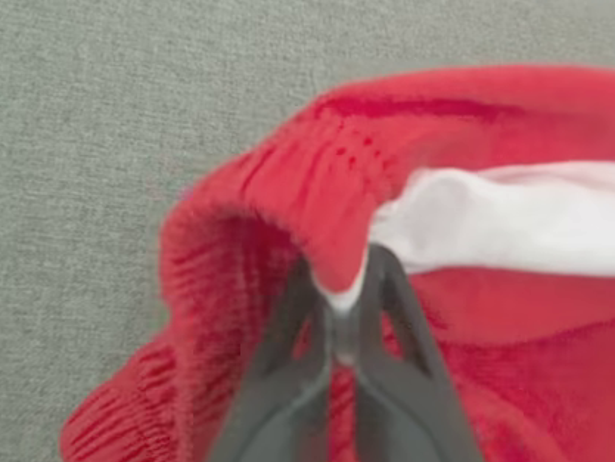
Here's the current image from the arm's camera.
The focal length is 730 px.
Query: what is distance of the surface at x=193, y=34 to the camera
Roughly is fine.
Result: 0.22 metres
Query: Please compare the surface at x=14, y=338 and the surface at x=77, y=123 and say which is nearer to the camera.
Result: the surface at x=14, y=338
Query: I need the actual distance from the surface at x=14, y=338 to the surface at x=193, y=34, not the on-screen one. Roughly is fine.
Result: 0.10 metres
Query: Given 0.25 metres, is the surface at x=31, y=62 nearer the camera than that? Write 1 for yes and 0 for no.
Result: 1
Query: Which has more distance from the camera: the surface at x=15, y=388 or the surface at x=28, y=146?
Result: the surface at x=28, y=146
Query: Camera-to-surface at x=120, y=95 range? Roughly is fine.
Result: 0.20 metres
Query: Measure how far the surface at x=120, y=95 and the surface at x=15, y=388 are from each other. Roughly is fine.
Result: 0.08 metres
